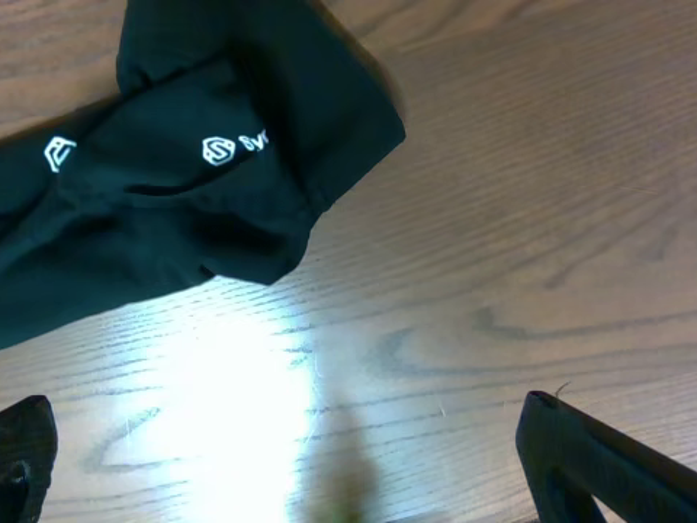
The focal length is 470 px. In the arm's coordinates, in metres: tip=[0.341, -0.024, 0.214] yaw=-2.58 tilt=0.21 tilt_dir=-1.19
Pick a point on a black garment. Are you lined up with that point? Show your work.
Black garment: pixel (10, 247)
Going straight down, the gripper lands at: (271, 242)
Gap right in the picture ≈ -0.158 m
Gap up in the picture ≈ -0.002 m
Picture right, in the arm's axes = (cos(yaw), sin(yaw)) = (cos(-2.58), sin(-2.58)) = (-0.846, -0.533)
Picture up, in the arm's axes = (-sin(yaw), cos(yaw)) = (0.533, -0.846)
Move = gap right · picture right + gap up · picture up = -0.158 · (-0.846, -0.533) + (-0.002) · (0.533, -0.846) = (0.133, 0.086) m
Target = tip + move = (0.341, -0.024) + (0.133, 0.086) = (0.474, 0.062) m
Length of the move = √(0.133² + 0.086²) = 0.158 m
Lined up (within 0.02 m)? 0.158 ≥ 0.02, so no
